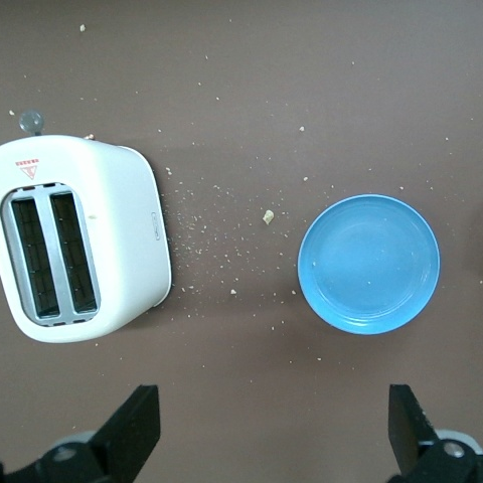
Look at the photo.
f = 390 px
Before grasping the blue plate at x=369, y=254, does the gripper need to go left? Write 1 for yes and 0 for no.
0

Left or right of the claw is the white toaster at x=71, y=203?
Left.

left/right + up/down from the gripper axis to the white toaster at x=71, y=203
24.0 centimetres to the left, 8.5 centimetres up.

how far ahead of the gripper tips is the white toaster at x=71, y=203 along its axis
26.8 centimetres.

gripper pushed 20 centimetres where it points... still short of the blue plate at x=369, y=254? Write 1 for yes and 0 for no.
1

